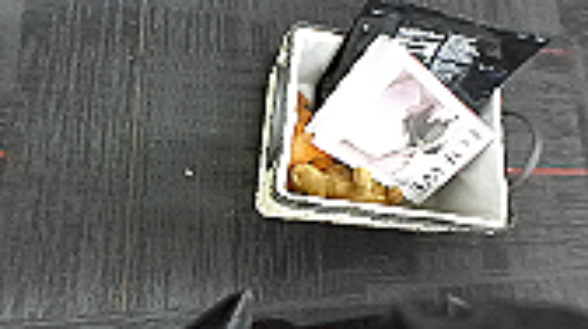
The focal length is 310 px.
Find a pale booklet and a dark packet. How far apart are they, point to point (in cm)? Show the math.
Pale booklet: at (397, 131), depth ≈ 47.8 cm
Dark packet: at (439, 47), depth ≈ 44.7 cm
Gap across the image ≈ 12.7 cm
Depth gap = 47.8 − 44.7 = 3.1 cm
Straight-line distance = √(gap across the image² + depth gap²) = √(12.7² + 3.1²) = 13.1 cm
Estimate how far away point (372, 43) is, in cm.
43.6
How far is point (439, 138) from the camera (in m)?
0.503
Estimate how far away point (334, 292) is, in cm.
58.7
